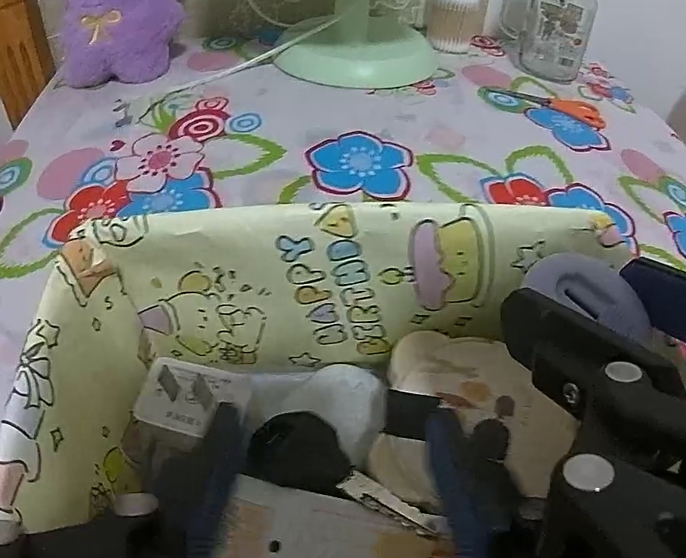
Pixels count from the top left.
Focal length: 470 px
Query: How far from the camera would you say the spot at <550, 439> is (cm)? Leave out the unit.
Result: 15.4
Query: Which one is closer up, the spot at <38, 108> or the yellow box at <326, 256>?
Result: yellow box at <326, 256>
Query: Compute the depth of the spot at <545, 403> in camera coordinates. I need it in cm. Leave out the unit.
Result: 16.3
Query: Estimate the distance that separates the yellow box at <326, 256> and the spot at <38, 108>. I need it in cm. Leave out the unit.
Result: 42.7
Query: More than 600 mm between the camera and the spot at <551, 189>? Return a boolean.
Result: false
